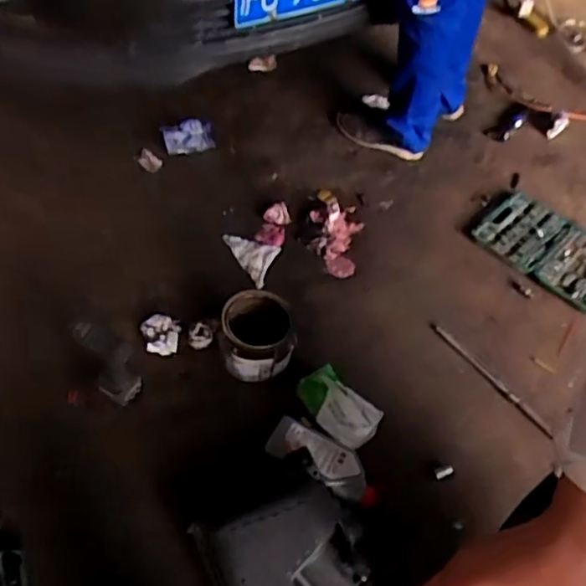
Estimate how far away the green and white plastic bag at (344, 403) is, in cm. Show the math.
Endpoints: (303, 377), (371, 438)
Real size ≈ 19.5 cm
Apparent size = √((371 − 303)² + (438 − 377)²) = 91 px
Focal length ≈ 620 px
Depth = focal length × real size / apparent size = 620 × 19.5 / 91 = 132.9 cm
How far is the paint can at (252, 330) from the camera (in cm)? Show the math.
Endpoints: (257, 289), (257, 382)
Real size ≈ 20.3 cm
Apparent size = 382 − 289 = 93 px
Depth = focal length × real size / apparent size = 620 × 20.3 / 93 = 135.3 cm
